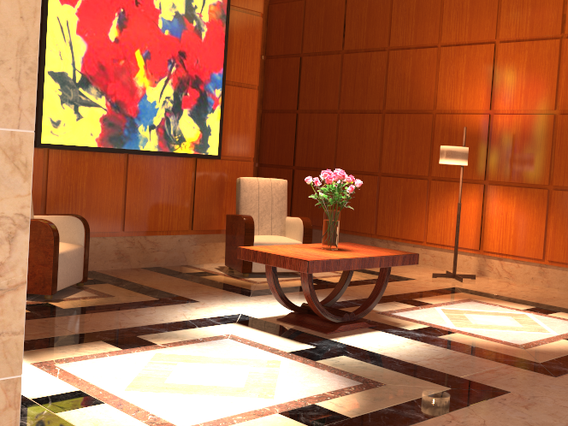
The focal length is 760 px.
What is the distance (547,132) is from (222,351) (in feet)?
16.1

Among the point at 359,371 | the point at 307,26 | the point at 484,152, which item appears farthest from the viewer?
the point at 307,26

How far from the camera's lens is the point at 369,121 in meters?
9.77

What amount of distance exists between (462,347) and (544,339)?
2.63ft

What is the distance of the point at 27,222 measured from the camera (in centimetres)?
189

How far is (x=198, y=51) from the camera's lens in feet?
25.5

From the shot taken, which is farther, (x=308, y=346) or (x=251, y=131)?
(x=251, y=131)

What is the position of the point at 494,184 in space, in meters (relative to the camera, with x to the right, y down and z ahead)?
(2.38, -0.32, 8.41)

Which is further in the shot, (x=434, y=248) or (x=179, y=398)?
(x=434, y=248)

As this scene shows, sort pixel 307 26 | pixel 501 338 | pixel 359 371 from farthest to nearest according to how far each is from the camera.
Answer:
pixel 307 26
pixel 501 338
pixel 359 371

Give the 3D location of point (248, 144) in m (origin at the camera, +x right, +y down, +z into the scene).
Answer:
(-0.39, -0.75, 8.41)

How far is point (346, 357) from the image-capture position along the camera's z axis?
461 centimetres

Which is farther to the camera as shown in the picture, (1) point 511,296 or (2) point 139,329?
(1) point 511,296

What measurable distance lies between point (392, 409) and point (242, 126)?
202 inches

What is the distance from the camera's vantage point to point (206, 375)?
13.4ft

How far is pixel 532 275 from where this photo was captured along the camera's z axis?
810 centimetres

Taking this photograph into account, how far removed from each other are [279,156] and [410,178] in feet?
7.97

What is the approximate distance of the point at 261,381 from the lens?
158 inches

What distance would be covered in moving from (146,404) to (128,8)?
466cm

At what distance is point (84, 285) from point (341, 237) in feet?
14.5

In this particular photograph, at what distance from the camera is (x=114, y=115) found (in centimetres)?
721

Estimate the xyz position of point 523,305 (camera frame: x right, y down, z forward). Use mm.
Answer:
(2169, 841, 6735)

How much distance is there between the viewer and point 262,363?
438cm
